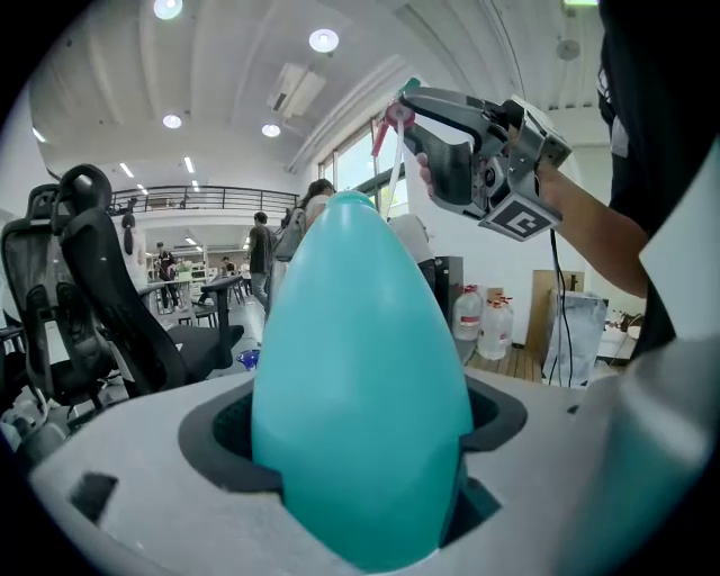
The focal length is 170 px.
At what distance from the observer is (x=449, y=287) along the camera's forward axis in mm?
1612

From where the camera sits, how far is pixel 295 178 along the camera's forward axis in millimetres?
5283

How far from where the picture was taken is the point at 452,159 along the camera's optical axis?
0.150m

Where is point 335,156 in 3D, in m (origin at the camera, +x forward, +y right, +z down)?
(4.283, -0.741, -3.899)

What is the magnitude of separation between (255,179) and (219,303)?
231.85 inches

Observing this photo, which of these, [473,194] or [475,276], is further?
[475,276]

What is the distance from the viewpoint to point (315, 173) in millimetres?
4908

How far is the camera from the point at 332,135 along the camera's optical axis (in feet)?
12.166

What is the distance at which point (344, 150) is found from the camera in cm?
403.8

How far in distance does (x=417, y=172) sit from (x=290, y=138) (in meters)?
4.731

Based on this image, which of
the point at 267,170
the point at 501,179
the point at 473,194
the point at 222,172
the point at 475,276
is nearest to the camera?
the point at 501,179

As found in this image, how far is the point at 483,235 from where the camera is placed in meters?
1.852

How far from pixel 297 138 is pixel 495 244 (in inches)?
246.30

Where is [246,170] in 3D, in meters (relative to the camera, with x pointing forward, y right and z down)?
(4.133, -3.588, -3.722)

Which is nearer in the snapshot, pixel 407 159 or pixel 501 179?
pixel 501 179

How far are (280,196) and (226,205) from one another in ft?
5.933

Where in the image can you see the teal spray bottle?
(360, 372)

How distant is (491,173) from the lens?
0.424ft
